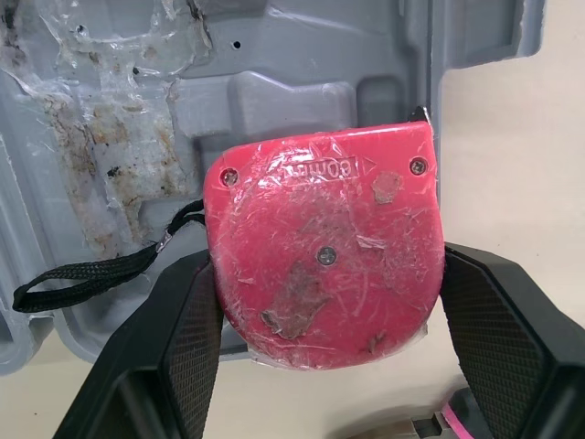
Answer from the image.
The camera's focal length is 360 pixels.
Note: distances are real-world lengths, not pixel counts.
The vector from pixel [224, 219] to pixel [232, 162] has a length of 1.4 centimeters.
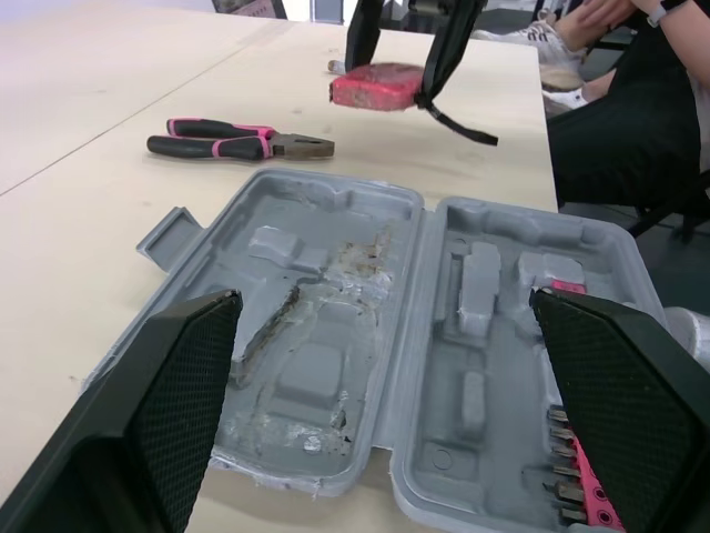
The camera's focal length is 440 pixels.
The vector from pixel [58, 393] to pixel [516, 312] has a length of 22.3 centimeters.
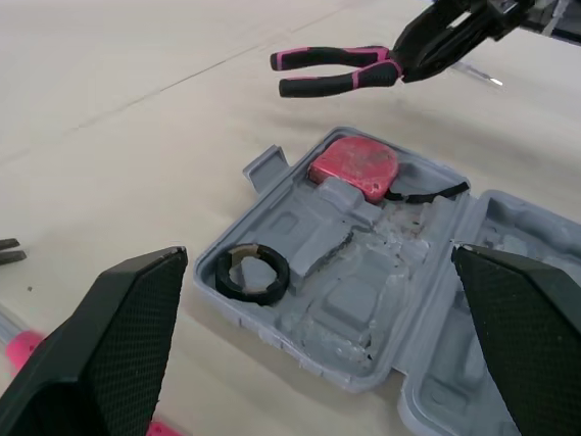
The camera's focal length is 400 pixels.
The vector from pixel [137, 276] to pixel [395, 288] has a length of 19.6 centimeters.
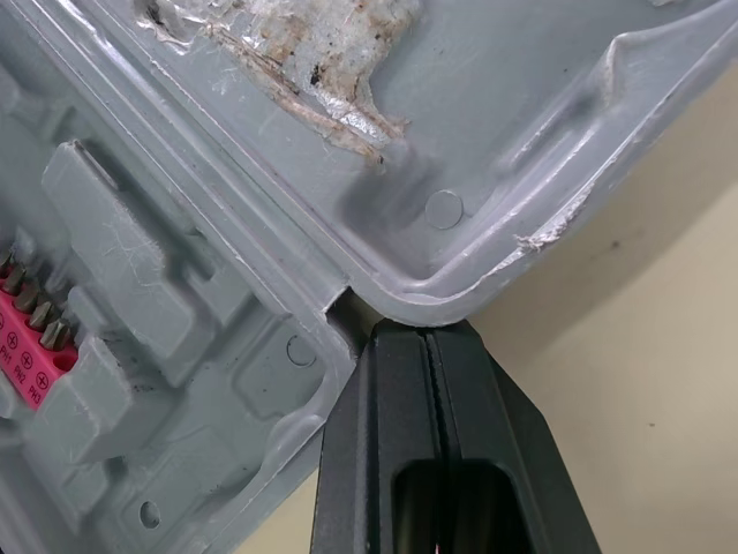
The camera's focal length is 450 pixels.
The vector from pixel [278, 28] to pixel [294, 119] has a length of 2.8 centimeters.
